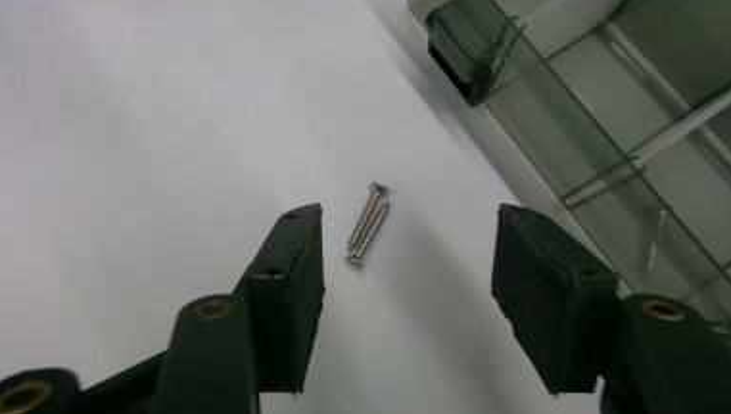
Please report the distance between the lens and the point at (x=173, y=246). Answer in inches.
Maybe 5.5 inches.
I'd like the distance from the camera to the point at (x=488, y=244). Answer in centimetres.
That's 13.8 centimetres.
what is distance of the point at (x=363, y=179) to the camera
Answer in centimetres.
Depth: 14.4 centimetres.
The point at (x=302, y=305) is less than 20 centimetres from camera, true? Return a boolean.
True
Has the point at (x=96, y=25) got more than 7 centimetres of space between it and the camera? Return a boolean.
True
